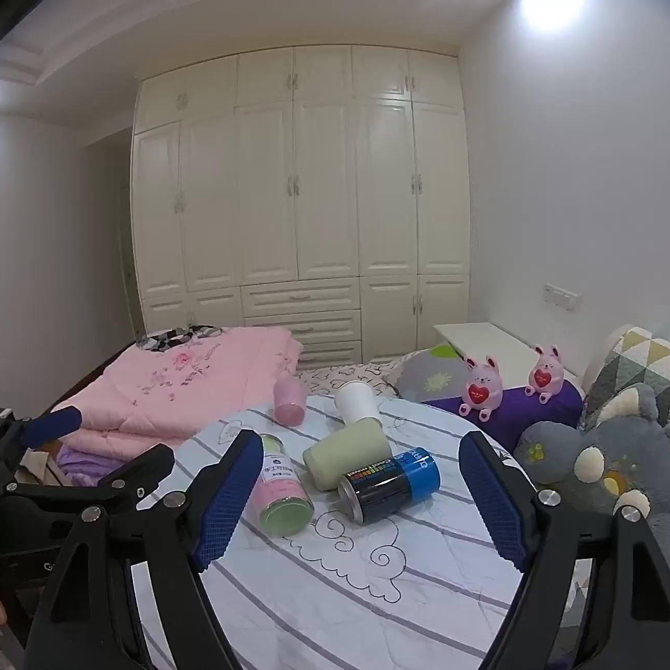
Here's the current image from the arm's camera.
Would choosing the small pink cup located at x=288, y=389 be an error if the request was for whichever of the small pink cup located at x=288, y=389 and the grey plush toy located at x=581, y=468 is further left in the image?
No

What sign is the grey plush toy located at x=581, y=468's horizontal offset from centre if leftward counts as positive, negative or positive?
Negative

